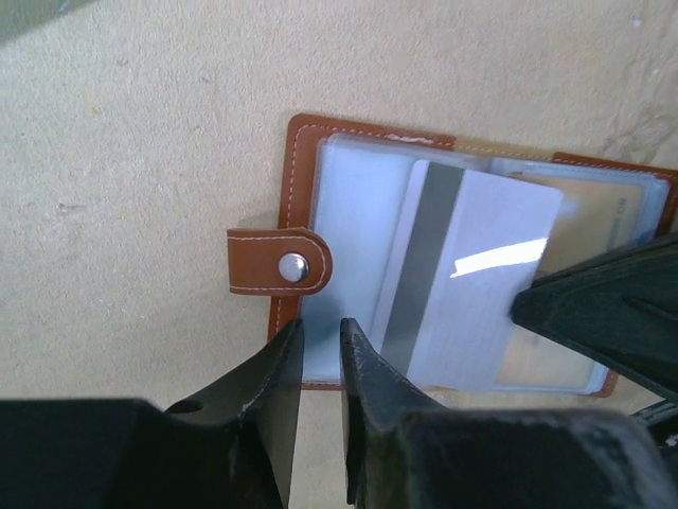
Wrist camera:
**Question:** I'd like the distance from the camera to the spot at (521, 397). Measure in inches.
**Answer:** 7.4 in

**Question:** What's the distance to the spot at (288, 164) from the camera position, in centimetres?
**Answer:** 13.9 cm

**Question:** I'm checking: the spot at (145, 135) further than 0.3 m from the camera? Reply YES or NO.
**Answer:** NO

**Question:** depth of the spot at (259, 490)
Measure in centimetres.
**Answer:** 6.4 cm

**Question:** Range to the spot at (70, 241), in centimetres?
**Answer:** 13.8 cm

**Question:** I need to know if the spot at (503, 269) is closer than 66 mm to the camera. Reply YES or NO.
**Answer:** NO

